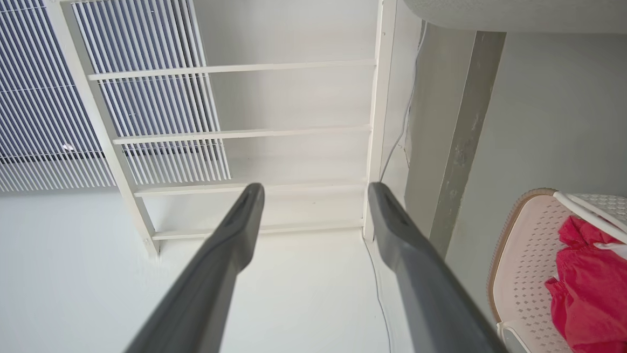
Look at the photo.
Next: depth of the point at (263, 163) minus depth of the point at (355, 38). 19.3 centimetres
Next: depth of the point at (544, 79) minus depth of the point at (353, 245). -60.1 centimetres
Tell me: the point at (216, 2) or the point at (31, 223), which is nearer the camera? the point at (216, 2)
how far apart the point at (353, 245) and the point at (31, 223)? 121.2 centimetres
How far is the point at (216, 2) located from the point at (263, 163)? 50.9 centimetres
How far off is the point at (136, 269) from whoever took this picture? 90.8 centimetres
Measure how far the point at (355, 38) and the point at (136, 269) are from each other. 104.8 centimetres
